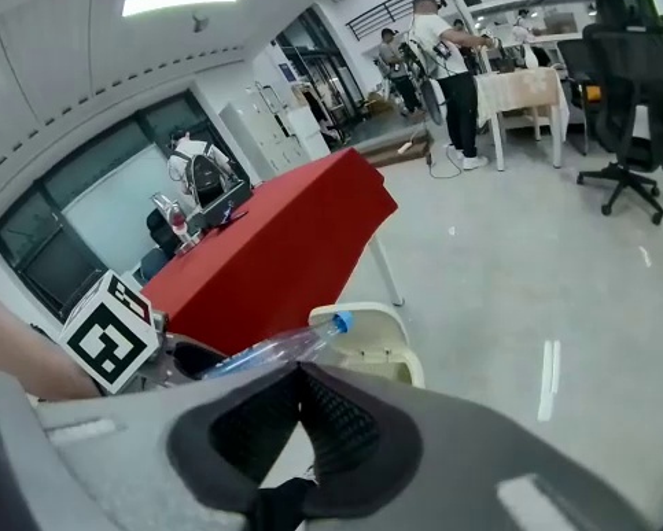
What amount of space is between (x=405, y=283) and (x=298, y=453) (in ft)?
3.151

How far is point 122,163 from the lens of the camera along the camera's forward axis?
180.7 centimetres

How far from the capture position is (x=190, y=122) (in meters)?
2.382

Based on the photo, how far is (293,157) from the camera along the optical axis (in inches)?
118.44

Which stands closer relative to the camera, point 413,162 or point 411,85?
point 413,162

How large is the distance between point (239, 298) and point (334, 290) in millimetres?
274

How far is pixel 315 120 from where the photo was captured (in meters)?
3.239

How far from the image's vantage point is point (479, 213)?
125.6cm

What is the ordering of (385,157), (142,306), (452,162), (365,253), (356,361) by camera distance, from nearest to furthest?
(142,306) → (356,361) → (365,253) → (452,162) → (385,157)

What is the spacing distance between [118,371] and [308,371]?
15.7cm

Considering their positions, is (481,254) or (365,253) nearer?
(481,254)

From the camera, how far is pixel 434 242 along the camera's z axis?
126.9 cm

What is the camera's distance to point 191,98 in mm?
2301

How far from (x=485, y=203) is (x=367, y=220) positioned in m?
1.184

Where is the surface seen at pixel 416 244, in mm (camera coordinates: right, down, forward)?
(551, -131, 1325)

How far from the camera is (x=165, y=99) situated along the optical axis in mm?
2042

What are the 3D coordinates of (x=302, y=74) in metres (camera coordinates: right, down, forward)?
(-0.498, -4.274, 3.653)

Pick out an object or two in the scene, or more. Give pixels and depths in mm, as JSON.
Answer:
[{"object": "bottle", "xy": [266, 350], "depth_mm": 226}]
